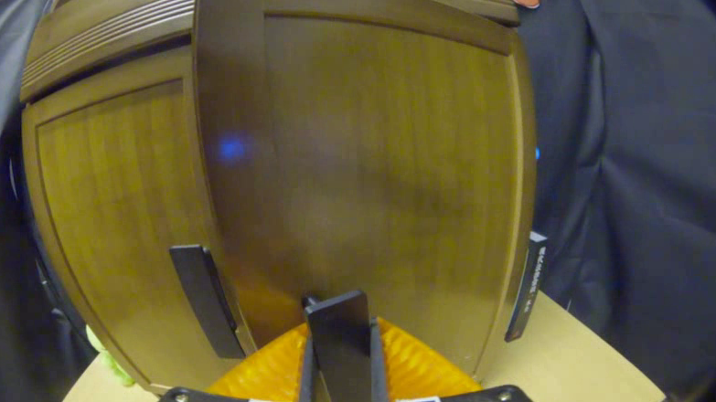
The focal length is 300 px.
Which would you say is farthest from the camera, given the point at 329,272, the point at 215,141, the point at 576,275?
the point at 576,275

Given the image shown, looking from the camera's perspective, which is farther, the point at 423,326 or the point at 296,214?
the point at 423,326

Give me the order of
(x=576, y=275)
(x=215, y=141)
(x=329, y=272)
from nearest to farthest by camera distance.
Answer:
1. (x=215, y=141)
2. (x=329, y=272)
3. (x=576, y=275)

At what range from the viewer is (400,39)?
0.117 m

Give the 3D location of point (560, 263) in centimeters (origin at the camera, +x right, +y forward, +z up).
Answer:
(58.0, 68.1, -20.0)

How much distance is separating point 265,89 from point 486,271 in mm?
173

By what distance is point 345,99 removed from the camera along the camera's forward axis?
0.117 metres

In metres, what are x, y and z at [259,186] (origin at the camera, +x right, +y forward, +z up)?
(-0.039, 0.110, 0.006)

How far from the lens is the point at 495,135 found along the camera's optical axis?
0.488ft

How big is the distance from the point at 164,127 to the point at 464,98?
0.482 ft

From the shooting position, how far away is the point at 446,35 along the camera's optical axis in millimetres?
122

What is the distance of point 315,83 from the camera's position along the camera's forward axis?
0.363 feet

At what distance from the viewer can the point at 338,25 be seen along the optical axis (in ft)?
0.347

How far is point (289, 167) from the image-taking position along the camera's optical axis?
115mm

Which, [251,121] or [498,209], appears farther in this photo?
[498,209]

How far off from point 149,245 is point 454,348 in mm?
227

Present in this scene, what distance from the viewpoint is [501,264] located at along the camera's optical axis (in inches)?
6.96

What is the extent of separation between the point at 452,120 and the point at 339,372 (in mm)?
147

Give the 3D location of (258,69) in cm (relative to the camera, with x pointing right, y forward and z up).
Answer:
(-3.8, 9.9, 5.8)

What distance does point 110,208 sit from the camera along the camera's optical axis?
0.383ft

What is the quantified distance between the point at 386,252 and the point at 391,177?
4.3 cm

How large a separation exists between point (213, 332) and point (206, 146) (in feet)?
0.397

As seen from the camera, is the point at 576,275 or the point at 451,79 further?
the point at 576,275
